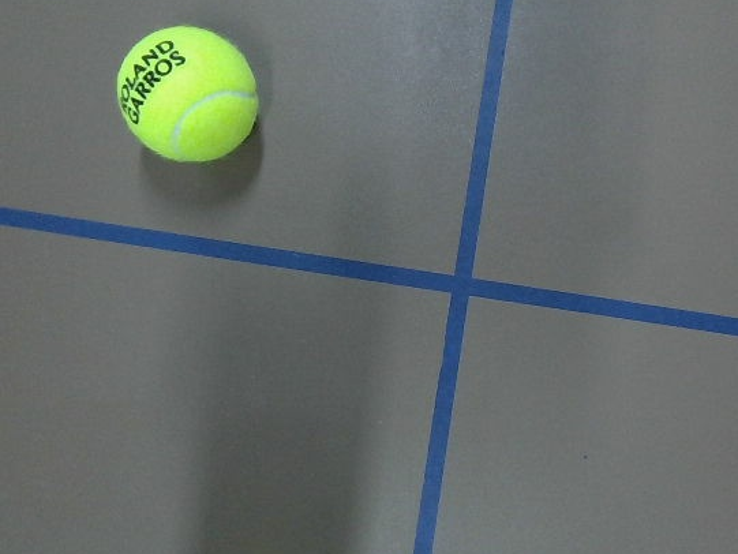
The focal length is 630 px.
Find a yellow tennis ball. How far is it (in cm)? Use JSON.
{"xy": [186, 82], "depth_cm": 30.3}
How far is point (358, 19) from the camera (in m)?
0.371
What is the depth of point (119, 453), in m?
0.345
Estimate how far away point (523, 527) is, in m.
0.342
